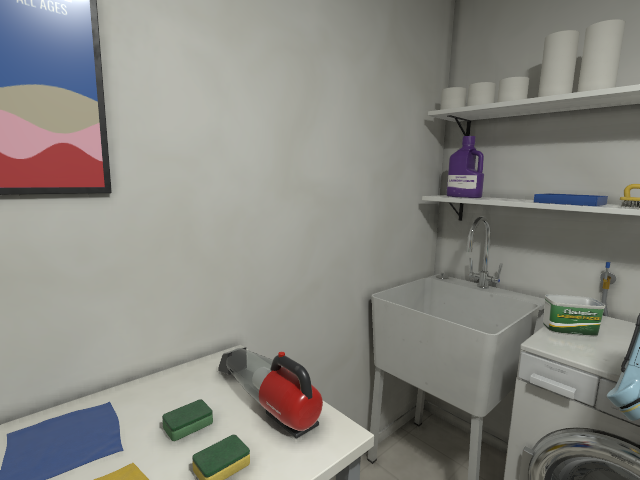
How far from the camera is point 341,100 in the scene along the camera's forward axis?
4.616 feet

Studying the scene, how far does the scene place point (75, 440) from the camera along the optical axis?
77.7 centimetres

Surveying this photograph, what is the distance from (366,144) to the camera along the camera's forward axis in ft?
5.050

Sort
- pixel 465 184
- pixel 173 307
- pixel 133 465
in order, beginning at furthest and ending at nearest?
pixel 465 184, pixel 173 307, pixel 133 465

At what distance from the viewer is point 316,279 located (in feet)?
4.767

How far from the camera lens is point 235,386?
0.988 meters

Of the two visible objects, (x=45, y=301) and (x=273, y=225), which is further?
(x=273, y=225)

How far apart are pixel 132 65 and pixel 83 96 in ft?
0.490

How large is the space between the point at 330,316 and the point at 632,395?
0.978 metres

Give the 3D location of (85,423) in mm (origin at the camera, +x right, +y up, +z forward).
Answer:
(-535, -419, 829)

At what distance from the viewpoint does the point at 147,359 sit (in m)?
1.041

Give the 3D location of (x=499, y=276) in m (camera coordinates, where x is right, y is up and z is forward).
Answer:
(0.860, -0.175, 1.743)

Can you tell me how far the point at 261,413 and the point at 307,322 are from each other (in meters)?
0.589

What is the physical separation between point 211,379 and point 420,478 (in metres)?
1.264

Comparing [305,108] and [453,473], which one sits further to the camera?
[453,473]

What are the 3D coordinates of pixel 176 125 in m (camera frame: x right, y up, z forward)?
(-0.396, 0.316, 1.004)

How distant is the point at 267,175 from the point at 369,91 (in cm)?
61.8

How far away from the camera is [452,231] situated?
197.0 centimetres

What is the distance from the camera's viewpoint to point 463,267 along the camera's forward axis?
194.5cm

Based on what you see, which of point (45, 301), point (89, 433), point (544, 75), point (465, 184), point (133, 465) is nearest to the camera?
point (133, 465)

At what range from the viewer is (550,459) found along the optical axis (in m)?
1.141

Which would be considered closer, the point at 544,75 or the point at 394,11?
the point at 544,75

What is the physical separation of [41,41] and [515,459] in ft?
5.940
